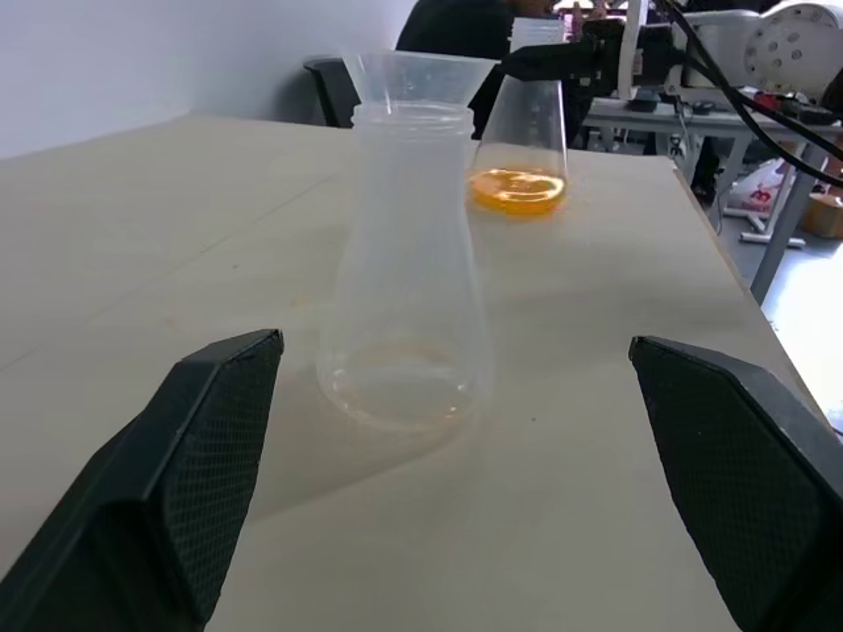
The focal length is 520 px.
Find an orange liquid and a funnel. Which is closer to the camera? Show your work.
Orange liquid: at (514, 191), depth: about 44.0 cm
Funnel: at (445, 73), depth: about 16.2 cm
Compare the depths: 16.2 < 44.0
Closer to the camera: funnel
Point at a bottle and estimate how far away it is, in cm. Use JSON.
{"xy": [519, 124], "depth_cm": 40.8}
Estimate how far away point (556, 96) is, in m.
0.396
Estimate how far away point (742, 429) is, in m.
0.068
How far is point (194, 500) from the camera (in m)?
0.064
